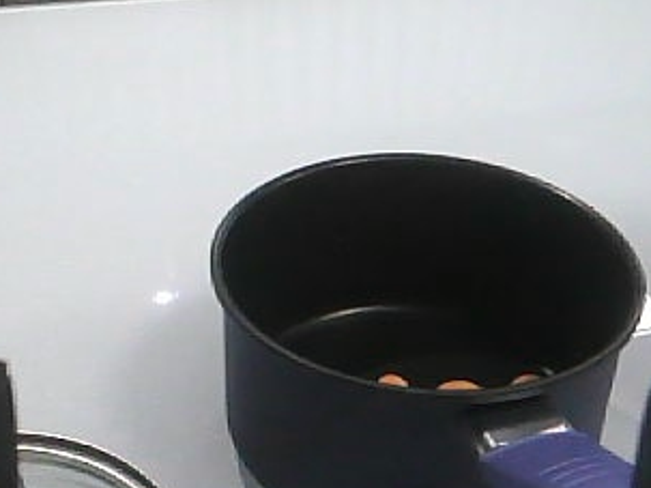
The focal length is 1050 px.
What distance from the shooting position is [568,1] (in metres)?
0.924

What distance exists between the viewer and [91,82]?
0.751 m

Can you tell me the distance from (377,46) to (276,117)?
5.89 inches

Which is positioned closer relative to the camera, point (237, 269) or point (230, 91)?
point (237, 269)

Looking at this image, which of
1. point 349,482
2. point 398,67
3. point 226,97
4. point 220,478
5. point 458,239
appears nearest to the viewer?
point 349,482

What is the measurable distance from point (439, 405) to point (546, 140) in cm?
38.6

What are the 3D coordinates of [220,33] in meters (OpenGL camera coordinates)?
(-0.084, 0.168, -0.835)

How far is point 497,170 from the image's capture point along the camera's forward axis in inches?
18.41

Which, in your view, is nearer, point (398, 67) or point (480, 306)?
point (480, 306)

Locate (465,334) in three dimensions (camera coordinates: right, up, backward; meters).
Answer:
(0.067, -0.043, -0.506)

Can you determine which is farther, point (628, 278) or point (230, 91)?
point (230, 91)

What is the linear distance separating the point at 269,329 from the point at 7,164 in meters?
0.244

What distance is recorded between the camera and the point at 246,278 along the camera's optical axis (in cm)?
46.1

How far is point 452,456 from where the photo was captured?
0.363 meters

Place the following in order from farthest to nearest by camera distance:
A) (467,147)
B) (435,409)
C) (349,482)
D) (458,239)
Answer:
(467,147) > (458,239) > (349,482) > (435,409)

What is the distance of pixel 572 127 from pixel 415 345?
0.277 metres

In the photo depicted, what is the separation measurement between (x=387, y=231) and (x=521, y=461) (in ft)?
0.604

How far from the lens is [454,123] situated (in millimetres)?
715

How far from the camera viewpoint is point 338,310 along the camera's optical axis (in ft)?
1.703

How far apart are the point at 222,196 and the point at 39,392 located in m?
0.187

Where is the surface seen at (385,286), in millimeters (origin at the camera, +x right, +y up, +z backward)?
(30, -21, -518)

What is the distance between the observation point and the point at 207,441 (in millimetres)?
453

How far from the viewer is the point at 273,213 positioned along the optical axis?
18.52 inches
